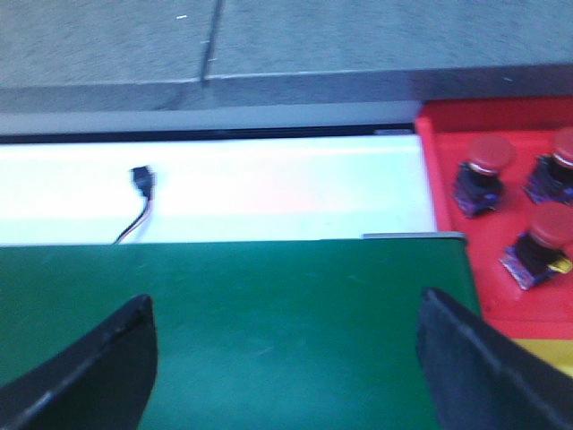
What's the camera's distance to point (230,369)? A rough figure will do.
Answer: 30 cm
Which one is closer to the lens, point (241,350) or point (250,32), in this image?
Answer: Point (241,350)
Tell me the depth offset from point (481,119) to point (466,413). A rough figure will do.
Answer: -37 cm
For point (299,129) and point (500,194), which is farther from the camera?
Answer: Point (299,129)
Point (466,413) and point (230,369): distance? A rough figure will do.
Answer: 23 cm
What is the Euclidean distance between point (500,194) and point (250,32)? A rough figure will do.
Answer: 29 cm
